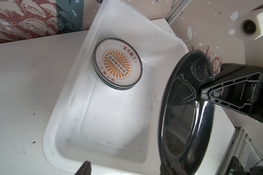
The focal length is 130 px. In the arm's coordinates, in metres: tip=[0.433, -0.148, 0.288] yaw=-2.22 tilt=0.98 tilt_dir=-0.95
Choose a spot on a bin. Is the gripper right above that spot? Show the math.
Bin: pixel (52, 139)
Going straight down, the gripper lands at: (79, 161)
Offset right in the image ≈ -0.060 m
Offset up in the image ≈ 0.030 m
Image right, in the arm's axes = (cos(yaw), sin(yaw)) = (cos(-2.22), sin(-2.22)) = (-0.605, -0.797)
Image up, in the arm's axes = (-sin(yaw), cos(yaw)) = (0.797, -0.605)
Move = offset right * image right + offset up * image up = -0.060 * (-0.605, -0.797) + 0.030 * (0.797, -0.605) = (0.060, 0.030) m
Goal = tip + move = (0.433, -0.148) + (0.060, 0.030) = (0.493, -0.118) m
Distance to move = sqrt(0.060^2 + 0.030^2) = 0.067 m
Lined up (within 0.02 m)? 0.067 >= 0.02, so no
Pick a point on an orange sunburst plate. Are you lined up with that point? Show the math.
Orange sunburst plate: pixel (116, 63)
Going straight down, the gripper lands at: (79, 161)
Offset right in the image ≈ 0.080 m
Offset up in the image ≈ 0.284 m
Image right, in the arm's axes = (cos(yaw), sin(yaw)) = (cos(-2.22), sin(-2.22)) = (-0.605, -0.797)
Image up, in the arm's axes = (-sin(yaw), cos(yaw)) = (0.797, -0.605)
Move = offset right * image right + offset up * image up = 0.080 * (-0.605, -0.797) + 0.284 * (0.797, -0.605) = (0.178, -0.236) m
Goal = tip + move = (0.433, -0.148) + (0.178, -0.236) = (0.611, -0.384) m
Distance to move = sqrt(0.178^2 + (-0.236)^2) = 0.296 m
Lined up (within 0.02 m)? 0.296 >= 0.02, so no
